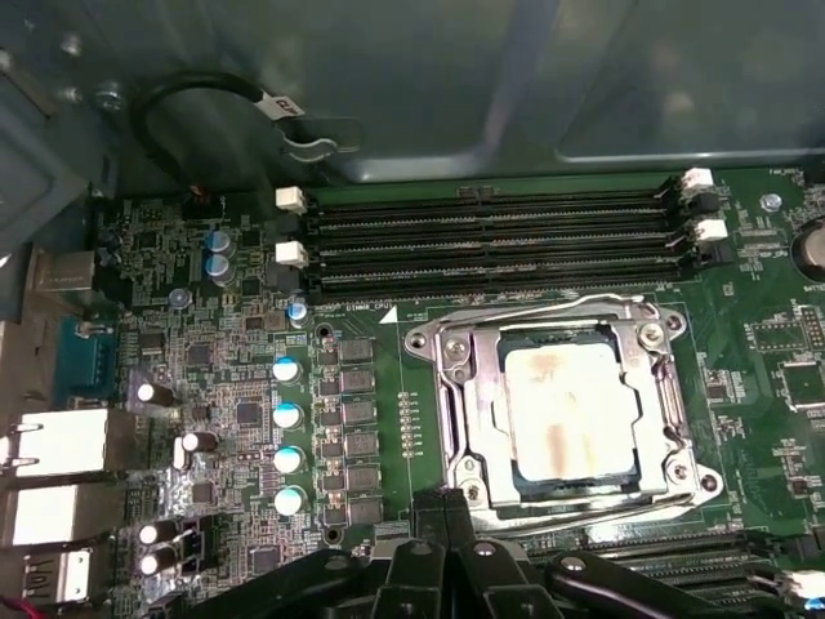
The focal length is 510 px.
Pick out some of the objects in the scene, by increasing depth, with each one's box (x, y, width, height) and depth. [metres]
1. black cable: [129, 71, 137, 124], 0.133 m
2. blue-topped capacitor: [273, 485, 34, 32], 0.155 m
3. blue-topped capacitor: [273, 446, 33, 29], 0.158 m
4. black RAM slot: [646, 565, 102, 26], 0.160 m
5. black RAM slot: [583, 531, 194, 29], 0.160 m
6. blue-topped capacitor: [273, 402, 30, 27], 0.161 m
7. blue-topped capacitor: [272, 357, 30, 27], 0.165 m
8. silver CPU processor: [405, 294, 317, 242], 0.167 m
9. blue-topped capacitor: [286, 298, 23, 31], 0.171 m
10. blue-topped capacitor: [205, 254, 30, 32], 0.174 m
11. blue-topped capacitor: [205, 230, 30, 28], 0.176 m
12. green motherboard: [98, 169, 727, 447], 0.177 m
13. black RAM slot: [309, 262, 379, 41], 0.177 m
14. black RAM slot: [321, 245, 362, 34], 0.182 m
15. black RAM slot: [309, 190, 352, 34], 0.187 m
16. black RAM slot: [308, 219, 366, 31], 0.189 m
17. black RAM slot: [315, 233, 372, 31], 0.190 m

